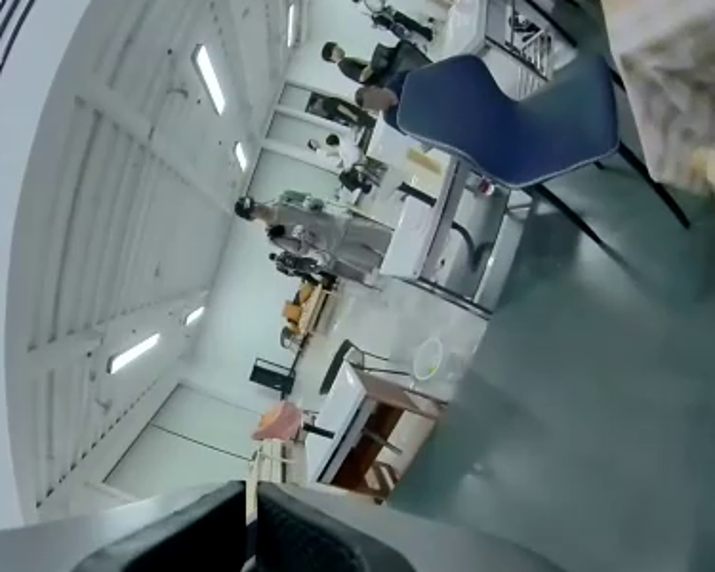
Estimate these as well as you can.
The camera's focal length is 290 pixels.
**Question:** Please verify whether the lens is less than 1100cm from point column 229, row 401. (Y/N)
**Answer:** Y

